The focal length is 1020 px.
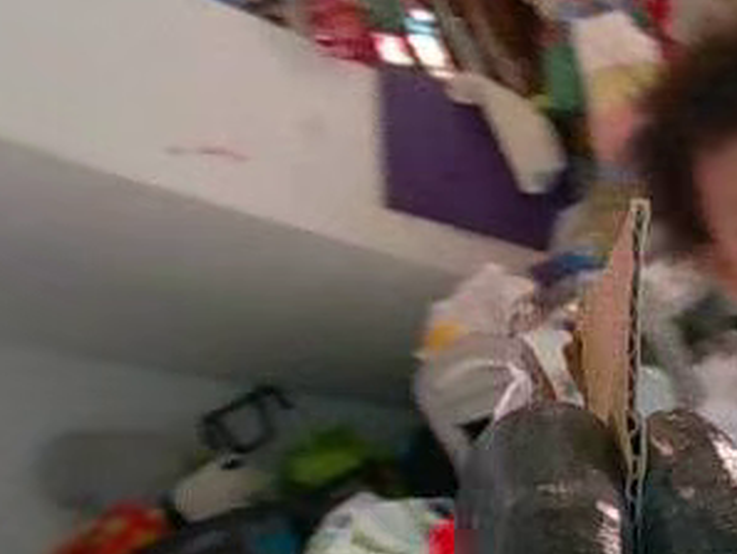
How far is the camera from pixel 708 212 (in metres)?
0.621

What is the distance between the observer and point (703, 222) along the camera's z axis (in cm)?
63.2

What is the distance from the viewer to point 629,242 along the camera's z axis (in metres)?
0.111

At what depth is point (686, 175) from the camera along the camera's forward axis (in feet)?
2.056
